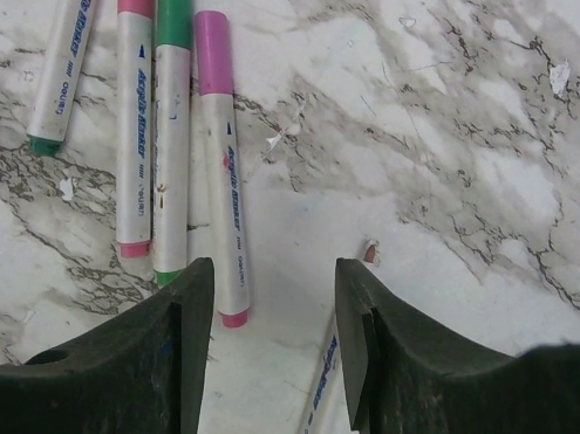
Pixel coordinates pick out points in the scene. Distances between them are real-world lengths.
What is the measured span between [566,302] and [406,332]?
150mm

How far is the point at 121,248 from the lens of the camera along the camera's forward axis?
18.0cm

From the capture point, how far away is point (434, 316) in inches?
7.77

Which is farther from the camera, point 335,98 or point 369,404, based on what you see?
point 335,98

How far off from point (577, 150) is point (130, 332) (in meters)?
0.187

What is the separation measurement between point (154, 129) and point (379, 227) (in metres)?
0.099

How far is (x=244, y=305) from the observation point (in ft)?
0.615

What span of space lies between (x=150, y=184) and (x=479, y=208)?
0.135 meters

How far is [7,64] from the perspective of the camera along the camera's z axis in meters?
0.179

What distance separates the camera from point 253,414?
203 mm

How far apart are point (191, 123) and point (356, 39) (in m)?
0.074

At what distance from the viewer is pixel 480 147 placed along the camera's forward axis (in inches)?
7.38

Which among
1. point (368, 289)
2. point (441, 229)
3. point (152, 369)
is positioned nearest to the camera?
point (152, 369)

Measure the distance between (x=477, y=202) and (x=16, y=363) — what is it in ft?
0.677

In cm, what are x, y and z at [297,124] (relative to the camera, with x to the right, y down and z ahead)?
(0.3, -3.7, 18.5)

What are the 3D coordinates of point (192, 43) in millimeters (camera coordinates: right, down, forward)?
(-38, -67, 178)

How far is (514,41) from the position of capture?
18.1cm

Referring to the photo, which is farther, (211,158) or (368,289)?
(211,158)

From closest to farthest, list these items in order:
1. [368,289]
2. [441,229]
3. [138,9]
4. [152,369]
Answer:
[152,369]
[368,289]
[138,9]
[441,229]

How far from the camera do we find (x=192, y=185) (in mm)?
188

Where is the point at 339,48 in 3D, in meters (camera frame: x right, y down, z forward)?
(0.019, -0.067, 0.181)

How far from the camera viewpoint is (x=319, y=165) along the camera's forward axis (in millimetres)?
187
